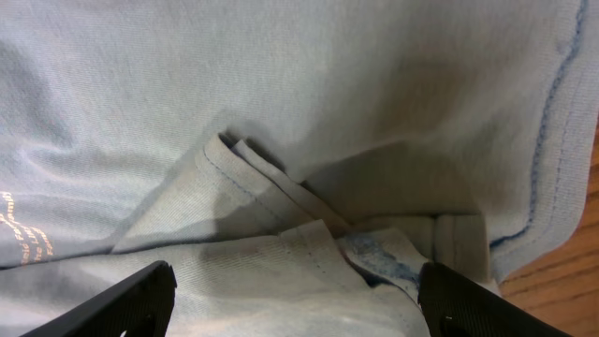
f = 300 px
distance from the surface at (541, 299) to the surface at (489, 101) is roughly 9 cm
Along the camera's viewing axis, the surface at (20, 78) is 14 cm out.
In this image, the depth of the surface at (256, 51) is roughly 11 cm.
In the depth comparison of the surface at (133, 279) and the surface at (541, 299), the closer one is the surface at (133, 279).
